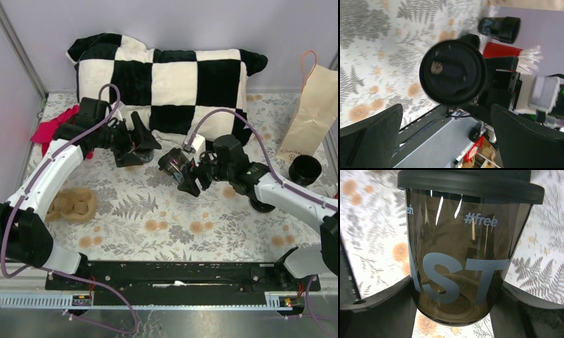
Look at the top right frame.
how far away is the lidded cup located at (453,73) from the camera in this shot around 18.0 cm
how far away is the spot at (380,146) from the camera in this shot around 9.8 cm
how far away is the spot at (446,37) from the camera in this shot around 45.5 cm
